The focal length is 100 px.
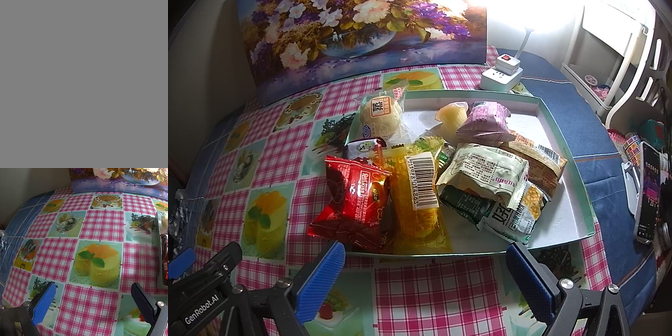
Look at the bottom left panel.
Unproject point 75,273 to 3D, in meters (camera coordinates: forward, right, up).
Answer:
(0.229, -0.021, -0.052)

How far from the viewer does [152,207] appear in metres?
0.27

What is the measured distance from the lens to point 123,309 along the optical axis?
0.16 metres

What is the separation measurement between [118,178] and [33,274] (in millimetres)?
474

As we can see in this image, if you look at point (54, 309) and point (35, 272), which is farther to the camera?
point (35, 272)

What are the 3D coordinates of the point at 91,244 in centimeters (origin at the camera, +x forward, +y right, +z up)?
(25.7, 1.9, 2.0)

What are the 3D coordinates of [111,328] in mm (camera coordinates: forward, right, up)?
(147, 53, -154)

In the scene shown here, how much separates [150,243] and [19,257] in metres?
0.43

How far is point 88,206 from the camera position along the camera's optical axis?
341mm

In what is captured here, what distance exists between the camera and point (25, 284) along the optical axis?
251 mm

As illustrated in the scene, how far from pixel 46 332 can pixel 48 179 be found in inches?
28.41

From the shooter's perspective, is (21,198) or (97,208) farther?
(21,198)

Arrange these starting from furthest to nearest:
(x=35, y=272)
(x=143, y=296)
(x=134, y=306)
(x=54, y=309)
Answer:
1. (x=35, y=272)
2. (x=54, y=309)
3. (x=134, y=306)
4. (x=143, y=296)

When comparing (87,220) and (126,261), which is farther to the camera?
(87,220)

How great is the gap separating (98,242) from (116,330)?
0.21m

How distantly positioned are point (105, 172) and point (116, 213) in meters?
0.21

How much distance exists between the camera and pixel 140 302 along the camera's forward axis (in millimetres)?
72

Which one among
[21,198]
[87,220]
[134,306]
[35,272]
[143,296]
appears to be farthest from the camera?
[21,198]

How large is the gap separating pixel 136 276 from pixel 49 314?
0.22m

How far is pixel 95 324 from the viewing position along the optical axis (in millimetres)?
160

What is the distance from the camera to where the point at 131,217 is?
0.885 ft

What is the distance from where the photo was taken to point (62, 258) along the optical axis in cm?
26.0

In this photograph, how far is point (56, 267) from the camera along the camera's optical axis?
251 mm
